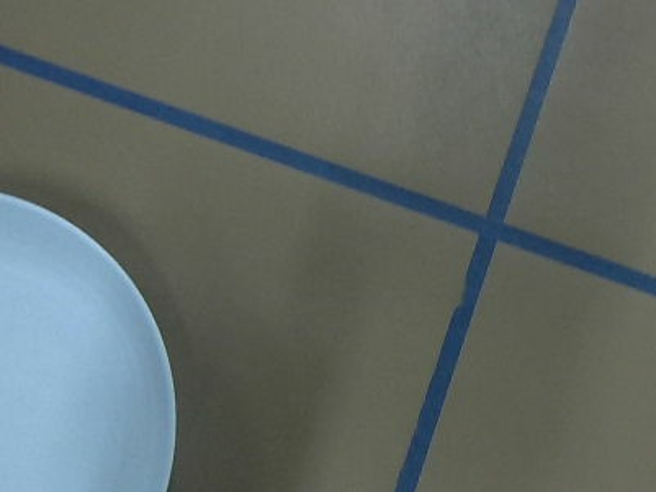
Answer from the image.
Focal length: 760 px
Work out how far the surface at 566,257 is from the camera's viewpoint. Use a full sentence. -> From where the picture was taken, the surface at 566,257 is about 15.5 in away.
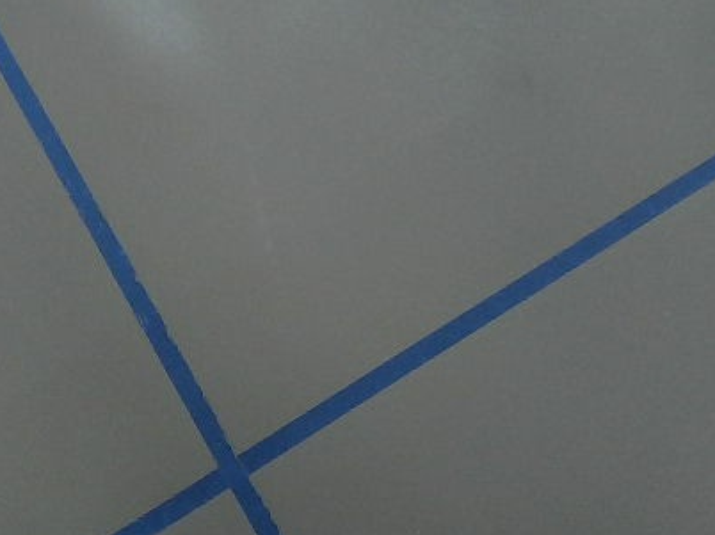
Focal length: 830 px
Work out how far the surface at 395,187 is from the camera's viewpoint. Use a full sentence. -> From where the picture was taken, the surface at 395,187 is about 16.1 in away.
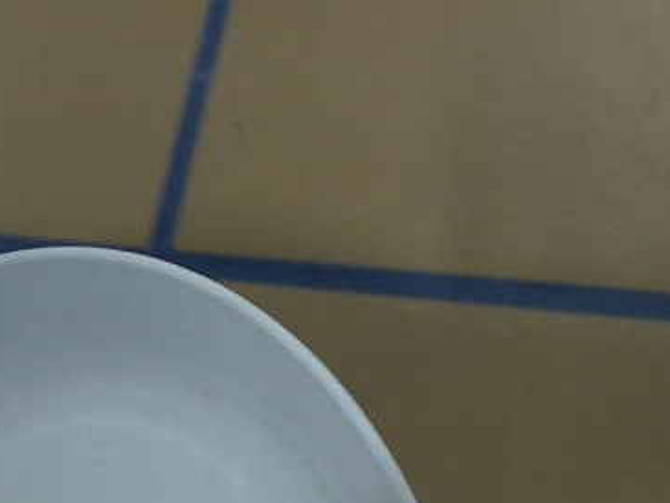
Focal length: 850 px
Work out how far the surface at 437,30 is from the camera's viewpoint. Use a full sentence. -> From where the picture was taken, the surface at 437,30 is about 13.2 in away.
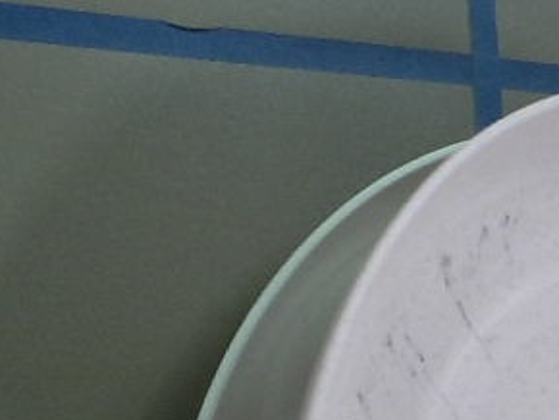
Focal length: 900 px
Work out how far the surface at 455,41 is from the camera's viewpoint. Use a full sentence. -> From where the picture was taken, the surface at 455,41 is about 10.6 in away.
